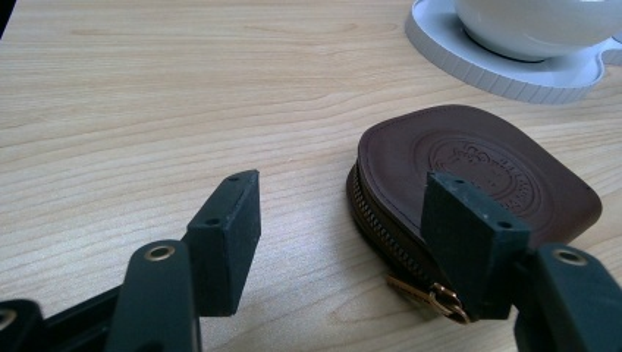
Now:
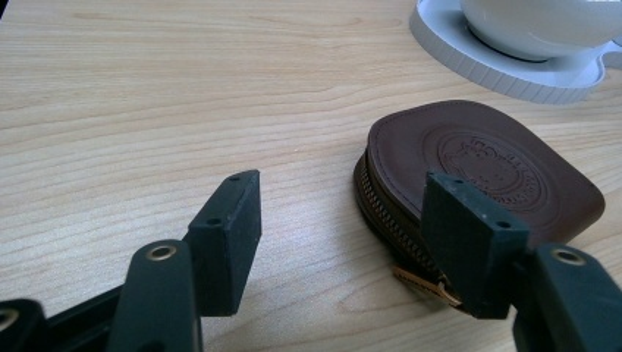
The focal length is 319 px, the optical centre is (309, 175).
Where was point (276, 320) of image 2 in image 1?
[268, 332]
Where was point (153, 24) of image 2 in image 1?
[149, 37]
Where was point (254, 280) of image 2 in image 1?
[247, 292]
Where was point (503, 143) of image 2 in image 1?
[497, 147]
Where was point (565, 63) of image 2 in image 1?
[563, 63]
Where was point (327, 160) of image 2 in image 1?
[321, 169]
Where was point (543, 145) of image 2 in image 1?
[538, 149]
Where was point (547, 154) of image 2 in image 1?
[542, 158]
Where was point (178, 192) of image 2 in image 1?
[172, 206]
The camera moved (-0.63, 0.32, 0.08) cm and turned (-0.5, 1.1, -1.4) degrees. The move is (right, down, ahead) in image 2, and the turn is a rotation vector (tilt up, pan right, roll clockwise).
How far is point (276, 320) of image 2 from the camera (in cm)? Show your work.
In image 1: (268, 332)
Lens distortion: small
Without the rotation = (268, 332) rotated by (0.5, -1.1, 1.4) degrees = (258, 328)
Disparity in x = 258 − 276 = -18 px
Pixels from centre = 258 − 309 = -51 px
Depth = (focal length × move right − pixels from centre × move ahead) ÷ disparity = (319 × (-0.63) − (-51) × 0.08) ÷ (-18) = (-200.97 − (-4.08)) ÷ (-18) = -196.89 ÷ (-18) = 10.9 cm
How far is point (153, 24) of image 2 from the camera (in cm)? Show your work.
In image 1: (149, 37)
Lens distortion: small
Without the rotation = (149, 37) rotated by (0.5, -1.1, 1.4) degrees = (144, 28)
Disparity in x = 144 − 153 = -9 px, too small to triangulate
Estimated depth ≈ 21.9 cm
